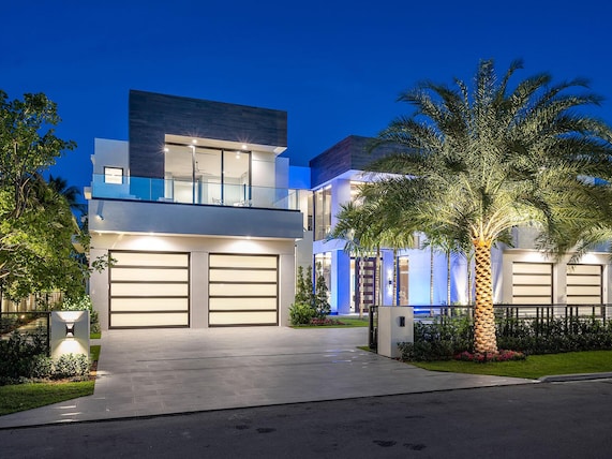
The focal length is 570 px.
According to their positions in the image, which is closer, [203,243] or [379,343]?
[379,343]

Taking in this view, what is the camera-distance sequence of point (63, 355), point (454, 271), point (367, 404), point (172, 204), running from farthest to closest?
point (454, 271), point (172, 204), point (63, 355), point (367, 404)

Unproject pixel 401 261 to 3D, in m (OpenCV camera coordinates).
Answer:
(5.89, 1.95, 34.96)

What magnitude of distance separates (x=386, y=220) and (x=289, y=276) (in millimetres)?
9384

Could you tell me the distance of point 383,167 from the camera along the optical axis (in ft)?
48.4

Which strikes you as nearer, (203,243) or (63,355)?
(63,355)

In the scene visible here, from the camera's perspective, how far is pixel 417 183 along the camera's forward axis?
47.4 feet

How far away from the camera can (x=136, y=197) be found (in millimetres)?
20572

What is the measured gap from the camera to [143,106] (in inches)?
893

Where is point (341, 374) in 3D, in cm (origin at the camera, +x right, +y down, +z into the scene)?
(77, 314, 1227)

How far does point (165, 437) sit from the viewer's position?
7.49 m

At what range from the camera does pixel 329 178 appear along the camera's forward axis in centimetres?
3254

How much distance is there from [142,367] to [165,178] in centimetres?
1189

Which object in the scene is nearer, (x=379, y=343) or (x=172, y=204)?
(x=379, y=343)

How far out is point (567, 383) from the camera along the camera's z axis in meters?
11.7

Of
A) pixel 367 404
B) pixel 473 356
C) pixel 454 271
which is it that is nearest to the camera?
pixel 367 404

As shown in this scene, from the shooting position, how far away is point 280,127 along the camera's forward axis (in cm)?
2505

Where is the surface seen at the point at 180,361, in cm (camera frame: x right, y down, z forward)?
(-303, 320, 1383)

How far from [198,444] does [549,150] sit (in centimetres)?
1118

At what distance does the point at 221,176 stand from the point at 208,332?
287 inches

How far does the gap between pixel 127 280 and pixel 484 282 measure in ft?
42.8

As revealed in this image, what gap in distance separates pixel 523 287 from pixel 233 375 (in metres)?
21.5

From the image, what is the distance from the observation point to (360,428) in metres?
7.91
